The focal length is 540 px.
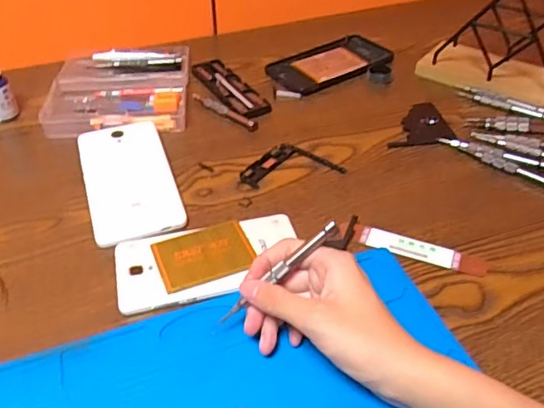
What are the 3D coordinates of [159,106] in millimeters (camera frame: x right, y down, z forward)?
(-121, -105, 587)

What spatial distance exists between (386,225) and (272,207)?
9.9cm

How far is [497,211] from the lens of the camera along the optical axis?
47.6 cm

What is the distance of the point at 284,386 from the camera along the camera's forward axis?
1.162 feet

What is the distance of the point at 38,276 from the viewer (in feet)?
1.377

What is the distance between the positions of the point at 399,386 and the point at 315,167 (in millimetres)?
259

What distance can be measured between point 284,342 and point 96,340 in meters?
0.130

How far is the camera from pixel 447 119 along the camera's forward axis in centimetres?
58.4

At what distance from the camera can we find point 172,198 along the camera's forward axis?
474mm

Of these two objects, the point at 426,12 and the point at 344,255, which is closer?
the point at 344,255

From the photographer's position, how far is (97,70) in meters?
0.645

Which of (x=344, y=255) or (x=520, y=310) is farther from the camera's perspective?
(x=520, y=310)

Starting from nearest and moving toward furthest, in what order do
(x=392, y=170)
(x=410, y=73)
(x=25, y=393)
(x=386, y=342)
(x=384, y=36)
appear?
(x=386, y=342) < (x=25, y=393) < (x=392, y=170) < (x=410, y=73) < (x=384, y=36)

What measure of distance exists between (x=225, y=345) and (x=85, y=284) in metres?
0.121

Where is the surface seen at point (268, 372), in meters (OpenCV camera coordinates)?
(-0.002, 0.111, 0.360)

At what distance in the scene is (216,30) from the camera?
2.471 ft

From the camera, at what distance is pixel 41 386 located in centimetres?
35.0

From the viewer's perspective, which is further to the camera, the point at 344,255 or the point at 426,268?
the point at 426,268

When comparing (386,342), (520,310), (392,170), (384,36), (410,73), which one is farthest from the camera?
(384,36)

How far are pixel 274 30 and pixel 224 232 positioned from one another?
45.2 centimetres

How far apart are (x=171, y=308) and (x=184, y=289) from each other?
0.053 ft

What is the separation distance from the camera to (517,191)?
49.6cm

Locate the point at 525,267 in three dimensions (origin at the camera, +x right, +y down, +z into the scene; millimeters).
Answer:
(199, 50, 427)
